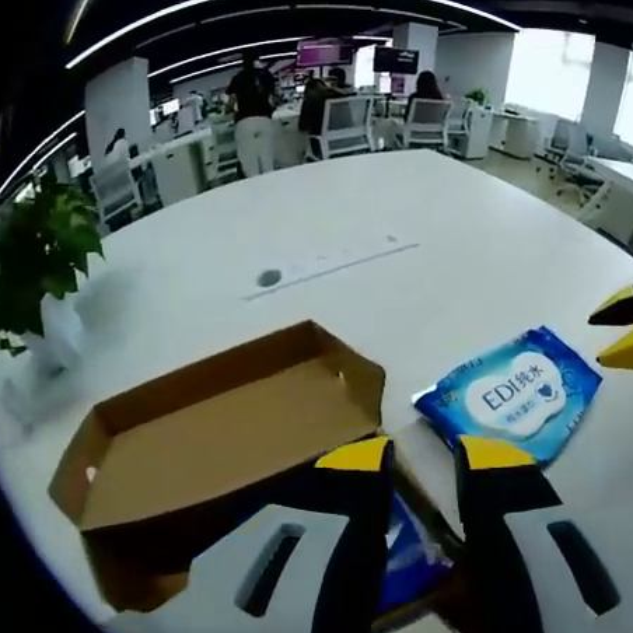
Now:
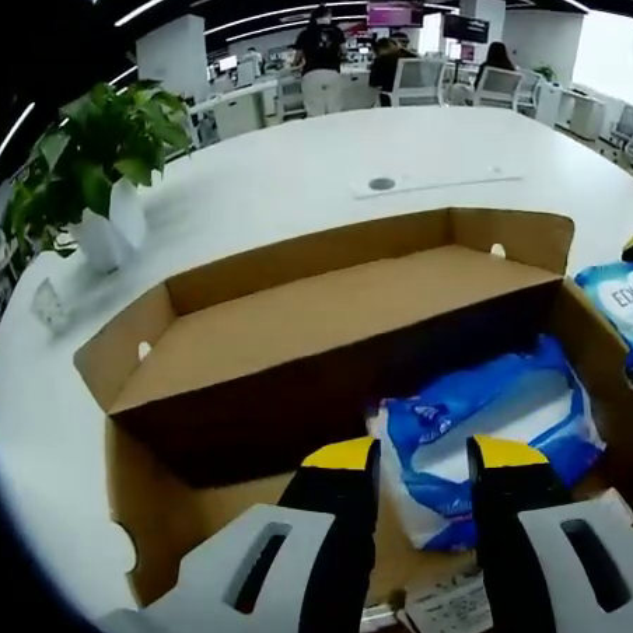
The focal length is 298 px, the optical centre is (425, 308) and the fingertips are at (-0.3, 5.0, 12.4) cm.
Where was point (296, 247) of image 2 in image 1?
[185, 375]
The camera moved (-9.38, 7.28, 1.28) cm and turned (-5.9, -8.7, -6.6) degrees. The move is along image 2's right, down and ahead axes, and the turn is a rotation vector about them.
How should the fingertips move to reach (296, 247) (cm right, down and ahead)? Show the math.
In image 1: (185, 375)
Lens distortion: too large to triangulate
Depth ≈ 24.2 cm
Right of the camera ≈ -11.5 cm
Down from the camera ≈ -5.4 cm
Offset = (right, down, depth) − fingertips = (-11.5, -5.4, 24.2) − (-0.3, 5.0, 12.4) = (-11.2, -10.4, 11.8) cm
Between the fingers? no
